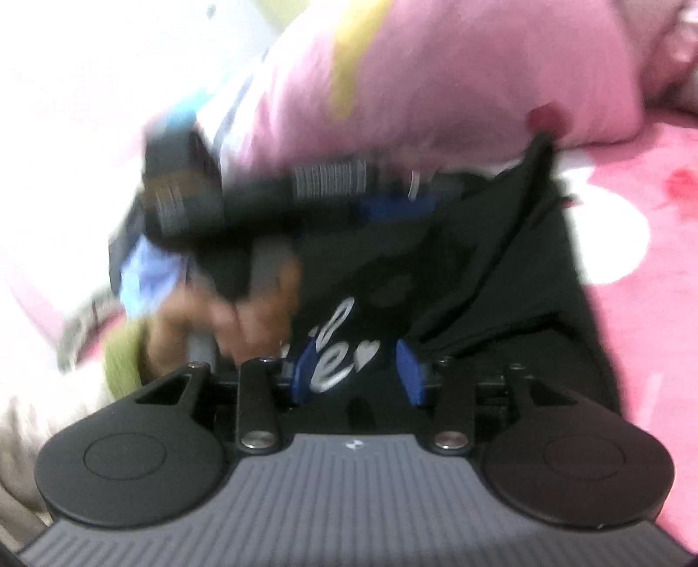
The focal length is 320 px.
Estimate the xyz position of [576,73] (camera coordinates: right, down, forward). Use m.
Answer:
(0.192, -0.178, 0.192)

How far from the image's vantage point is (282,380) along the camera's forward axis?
8.6cm

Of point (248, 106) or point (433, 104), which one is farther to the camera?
point (248, 106)

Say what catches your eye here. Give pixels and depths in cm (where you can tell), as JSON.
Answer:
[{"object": "pink pillow", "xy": [436, 73], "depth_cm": 24.1}, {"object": "small white heart", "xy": [366, 349]}, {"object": "black garment", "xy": [470, 271]}, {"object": "pink bedcover", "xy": [645, 331]}]

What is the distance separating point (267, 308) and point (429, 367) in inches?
4.73

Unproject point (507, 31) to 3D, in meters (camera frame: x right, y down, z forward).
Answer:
(0.124, -0.201, 0.187)

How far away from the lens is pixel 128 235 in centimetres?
52.4

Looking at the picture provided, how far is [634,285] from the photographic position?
130mm

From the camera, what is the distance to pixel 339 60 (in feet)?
0.860

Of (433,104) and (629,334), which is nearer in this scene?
(629,334)

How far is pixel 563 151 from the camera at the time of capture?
0.253m

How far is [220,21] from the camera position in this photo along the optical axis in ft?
4.582

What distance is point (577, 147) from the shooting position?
0.245 meters

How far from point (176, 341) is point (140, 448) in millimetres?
161

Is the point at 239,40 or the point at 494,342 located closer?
the point at 494,342

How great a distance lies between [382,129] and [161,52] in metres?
1.709

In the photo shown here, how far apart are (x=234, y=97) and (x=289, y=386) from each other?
21.47 inches

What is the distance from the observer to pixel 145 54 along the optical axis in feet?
3.659
